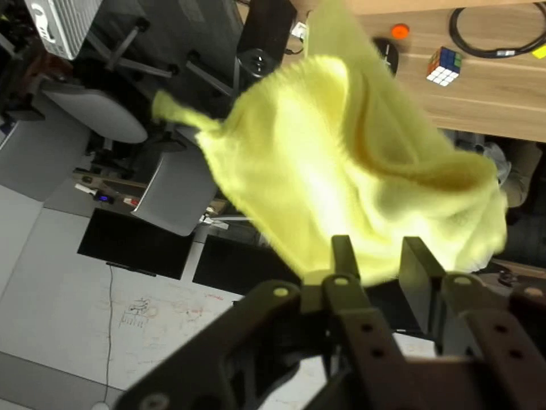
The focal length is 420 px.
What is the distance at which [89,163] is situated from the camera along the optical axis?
3369 millimetres

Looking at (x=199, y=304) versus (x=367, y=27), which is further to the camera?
(x=199, y=304)

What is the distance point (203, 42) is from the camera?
2588 mm

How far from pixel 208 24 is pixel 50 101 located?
1.09m

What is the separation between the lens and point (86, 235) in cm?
362.5

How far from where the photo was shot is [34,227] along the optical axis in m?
4.08

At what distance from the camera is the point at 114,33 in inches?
108.87

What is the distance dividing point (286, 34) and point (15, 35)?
8.213ft

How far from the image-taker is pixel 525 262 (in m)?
2.97

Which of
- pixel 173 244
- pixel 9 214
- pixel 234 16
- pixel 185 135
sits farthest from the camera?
pixel 9 214

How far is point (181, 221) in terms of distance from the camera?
2688mm

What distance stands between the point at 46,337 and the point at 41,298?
350 mm

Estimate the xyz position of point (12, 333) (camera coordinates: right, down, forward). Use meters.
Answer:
(-2.288, 1.135, 3.855)

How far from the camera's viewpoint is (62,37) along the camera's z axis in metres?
1.84

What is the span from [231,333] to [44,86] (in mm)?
2793

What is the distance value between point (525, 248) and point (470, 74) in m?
2.46

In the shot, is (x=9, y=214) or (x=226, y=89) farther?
(x=9, y=214)

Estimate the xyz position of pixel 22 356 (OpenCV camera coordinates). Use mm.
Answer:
(-2165, 1313, 3781)

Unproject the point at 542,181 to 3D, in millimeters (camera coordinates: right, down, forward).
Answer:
(1544, -136, 2294)

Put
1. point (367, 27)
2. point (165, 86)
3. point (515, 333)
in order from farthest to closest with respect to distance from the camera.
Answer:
point (165, 86) → point (367, 27) → point (515, 333)

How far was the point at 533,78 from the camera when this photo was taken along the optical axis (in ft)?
3.29

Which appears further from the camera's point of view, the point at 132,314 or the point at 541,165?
the point at 132,314

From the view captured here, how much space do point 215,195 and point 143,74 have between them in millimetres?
1074
